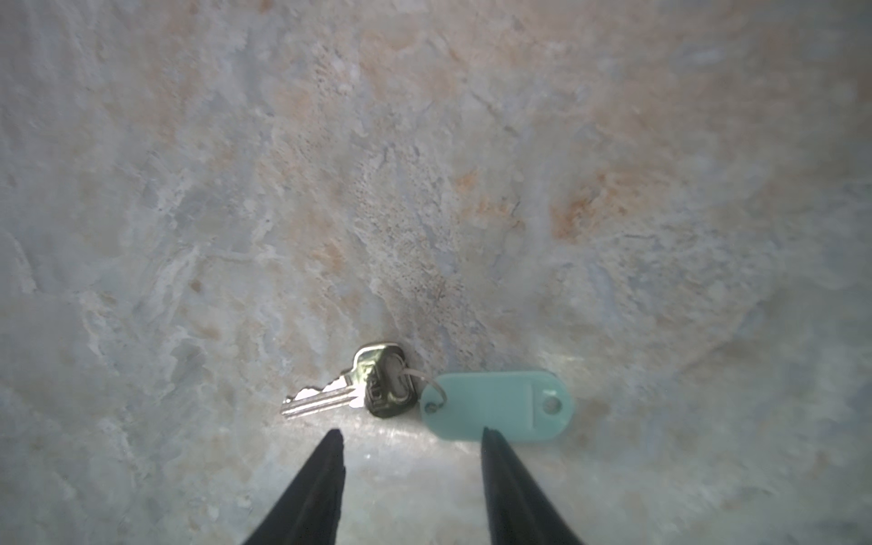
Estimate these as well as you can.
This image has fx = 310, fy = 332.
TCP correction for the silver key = left by 3 cm / up by 0 cm
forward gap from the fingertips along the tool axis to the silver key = 2 cm
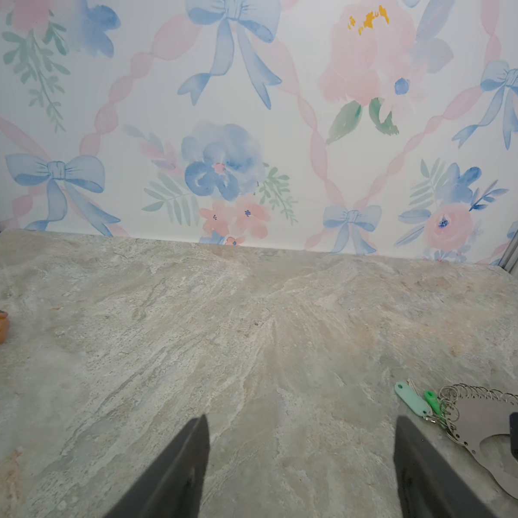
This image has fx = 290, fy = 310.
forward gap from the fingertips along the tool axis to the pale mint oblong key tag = 20 cm
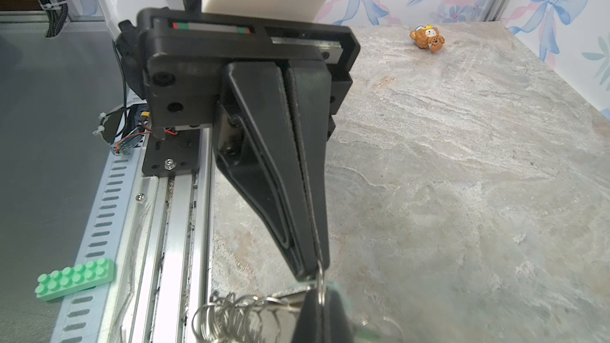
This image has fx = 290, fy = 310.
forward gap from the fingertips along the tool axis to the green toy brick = 13 cm
